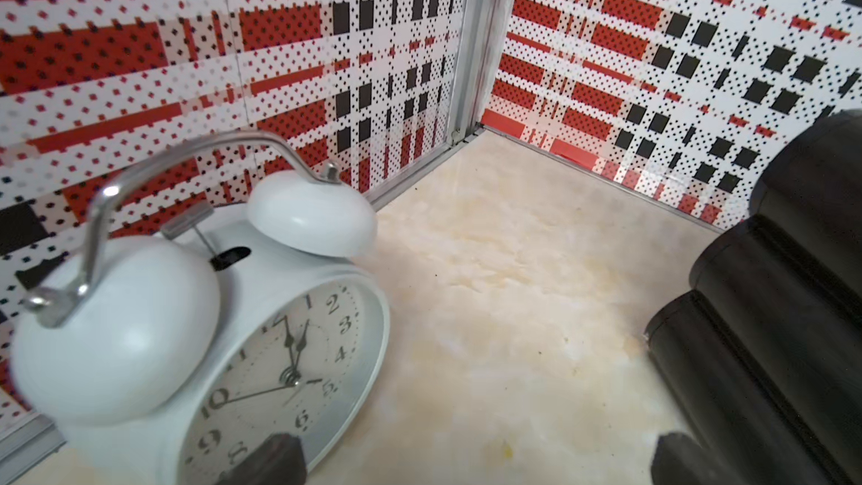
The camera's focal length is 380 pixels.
**Question:** Looking at this frame, should the TCP go left to align with the white alarm clock? Write 1 for yes and 0 for no.
**Answer:** 1

**Question:** Report the distance the white alarm clock lies ahead of the fingertips along the gripper's heading. Use cm. Leave out the unit.
**Answer:** 1.8

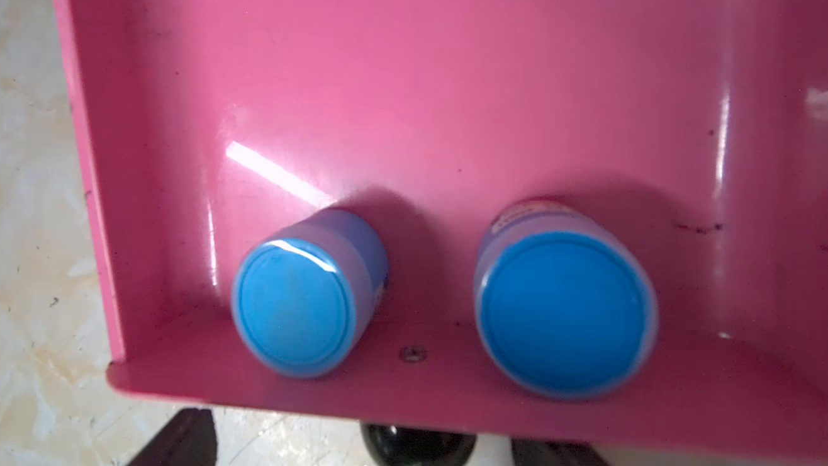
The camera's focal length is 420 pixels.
**Question:** Looking at this frame, should the TCP go left to align with the round black knob? Write 1 for yes and 0 for no.
**Answer:** 0

**Question:** Report the distance the small blue-lidded plastic jar seen at column 309, row 281 lies ahead of the fingertips along the gripper's heading. Use cm. Leave out the unit.
**Answer:** 1.6

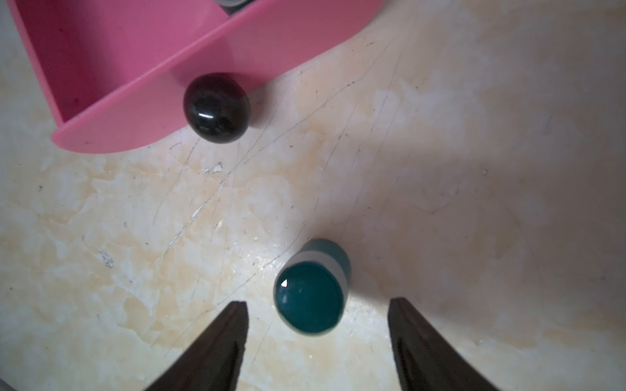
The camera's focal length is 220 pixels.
**Question:** Report the distance the small blue-lidded plastic jar seen at column 311, row 284 lies ahead of the fingertips along the gripper's heading. Use cm. Leave out the unit.
**Answer:** 0.7

